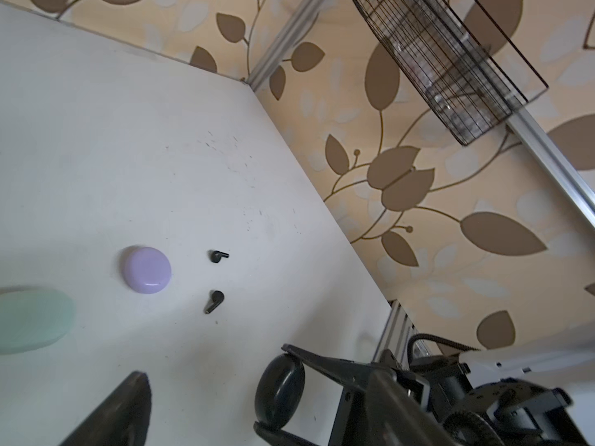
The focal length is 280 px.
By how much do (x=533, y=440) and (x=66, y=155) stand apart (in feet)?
1.636

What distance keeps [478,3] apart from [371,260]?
22.34 inches

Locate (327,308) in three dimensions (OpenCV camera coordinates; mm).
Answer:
(52, 151, 524)

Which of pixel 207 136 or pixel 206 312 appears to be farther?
pixel 207 136

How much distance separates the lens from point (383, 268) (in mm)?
802

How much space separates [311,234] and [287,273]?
0.158 metres

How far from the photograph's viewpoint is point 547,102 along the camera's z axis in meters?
0.605

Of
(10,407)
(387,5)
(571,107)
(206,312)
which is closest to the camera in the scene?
(10,407)

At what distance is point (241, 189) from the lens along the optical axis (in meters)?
0.513

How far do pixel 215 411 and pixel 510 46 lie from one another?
2.573 feet

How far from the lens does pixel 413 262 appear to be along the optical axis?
766 millimetres

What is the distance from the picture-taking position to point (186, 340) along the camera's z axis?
0.286 meters

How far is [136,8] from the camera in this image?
1.543ft

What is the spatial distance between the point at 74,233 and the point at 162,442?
0.205 meters

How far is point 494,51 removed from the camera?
2.034 ft

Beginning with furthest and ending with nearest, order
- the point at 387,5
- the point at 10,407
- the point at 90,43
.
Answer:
the point at 387,5 > the point at 90,43 > the point at 10,407

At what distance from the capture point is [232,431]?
0.276 m

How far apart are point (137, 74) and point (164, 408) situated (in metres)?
0.486

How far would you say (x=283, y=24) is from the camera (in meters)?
0.756

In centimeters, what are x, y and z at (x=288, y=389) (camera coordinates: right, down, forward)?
(-0.7, 11.1, 19.4)

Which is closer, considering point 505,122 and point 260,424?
point 260,424

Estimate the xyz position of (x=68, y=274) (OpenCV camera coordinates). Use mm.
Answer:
(-216, 45, 230)
